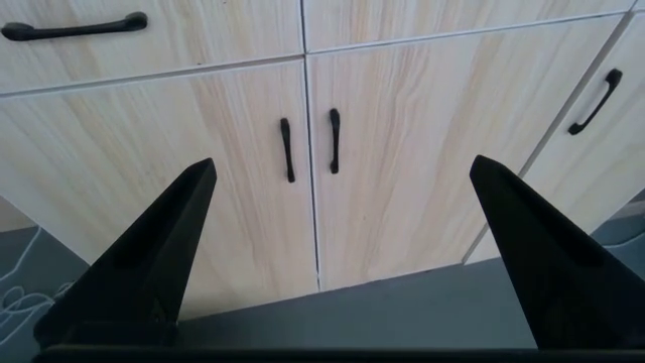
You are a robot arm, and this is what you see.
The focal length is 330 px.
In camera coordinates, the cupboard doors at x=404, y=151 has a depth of 23.1in.
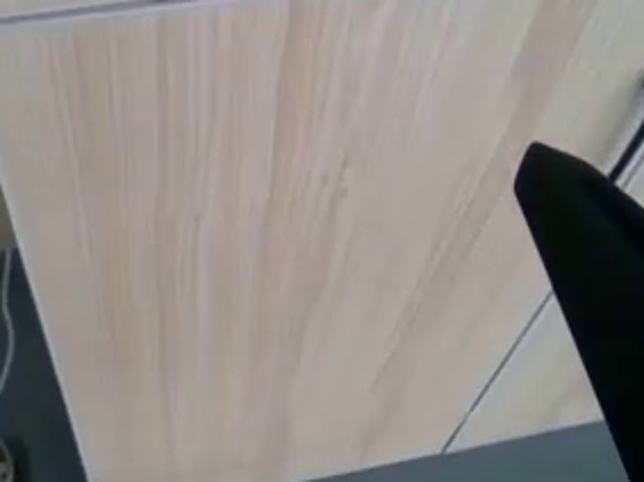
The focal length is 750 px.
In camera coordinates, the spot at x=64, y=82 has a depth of 14.2in.
